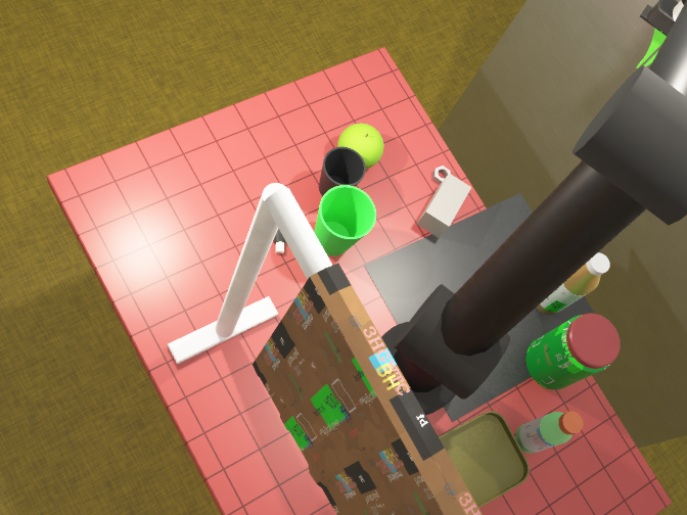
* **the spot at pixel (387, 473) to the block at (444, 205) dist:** 2.0 feet
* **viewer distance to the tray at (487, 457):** 4.1 feet
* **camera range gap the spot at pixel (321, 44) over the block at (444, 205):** 3.3 feet
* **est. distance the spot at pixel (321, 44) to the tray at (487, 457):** 4.6 feet
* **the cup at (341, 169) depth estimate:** 4.4 feet
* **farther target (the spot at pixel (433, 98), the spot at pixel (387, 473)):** the spot at pixel (433, 98)
